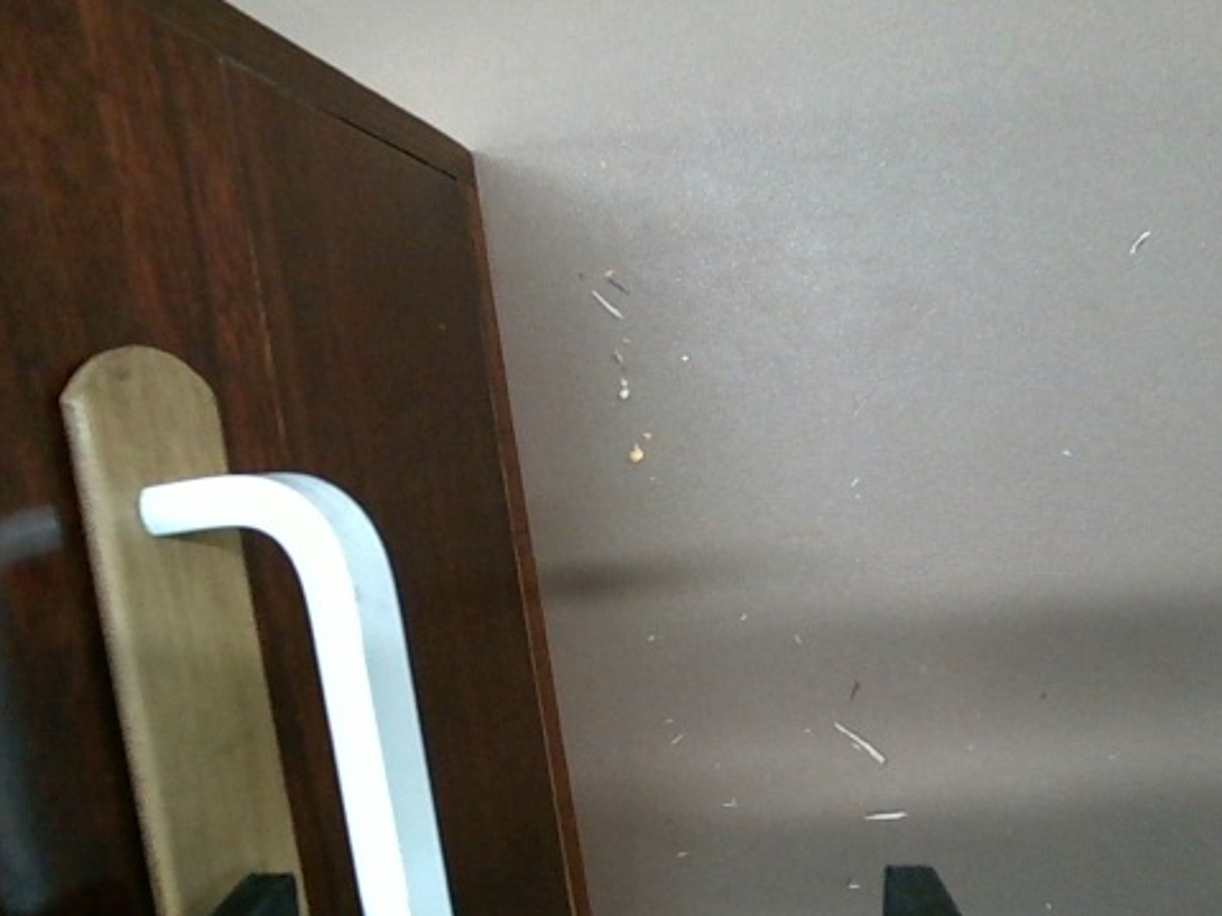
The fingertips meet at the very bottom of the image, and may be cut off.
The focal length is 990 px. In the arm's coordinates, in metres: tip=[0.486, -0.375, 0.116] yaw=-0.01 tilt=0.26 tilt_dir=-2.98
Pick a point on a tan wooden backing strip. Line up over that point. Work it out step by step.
Tan wooden backing strip: pixel (144, 419)
Going straight down, the gripper lands at: (733, 685)
Error right in the picture: about -0.061 m
Error up in the picture: about 0.081 m
Picture right, in the arm's axes = (cos(yaw), sin(yaw)) = (cos(-0.01), sin(-0.01)) = (1.000, -0.010)
Picture up, in the arm's axes = (-sin(yaw), cos(yaw)) = (0.010, 1.000)
Move = error right * picture right + error up * picture up = -0.061 * (1.000, -0.010) + 0.081 * (0.010, 1.000) = (-0.060, 0.082) m
Goal = tip + move = (0.486, -0.375) + (-0.060, 0.082) = (0.426, -0.293) m
Distance to move = sqrt((-0.060)^2 + 0.082^2) = 0.102 m
Already lined up (within 0.02 m)? 0.102 >= 0.02, so no
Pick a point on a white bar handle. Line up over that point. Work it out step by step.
White bar handle: pixel (320, 526)
Going straight down, the gripper lands at: (733, 685)
Error right in the picture: about -0.030 m
Error up in the picture: about 0.066 m
Picture right, in the arm's axes = (cos(yaw), sin(yaw)) = (cos(-0.01), sin(-0.01)) = (1.000, -0.010)
Picture up, in the arm's axes = (-sin(yaw), cos(yaw)) = (0.010, 1.000)
Move = error right * picture right + error up * picture up = -0.030 * (1.000, -0.010) + 0.066 * (0.010, 1.000) = (-0.029, 0.066) m
Goal = tip + move = (0.486, -0.375) + (-0.029, 0.066) = (0.457, -0.309) m
Distance to move = sqrt((-0.029)^2 + 0.066^2) = 0.072 m
Already lined up (within 0.02 m)? 0.072 >= 0.02, so no
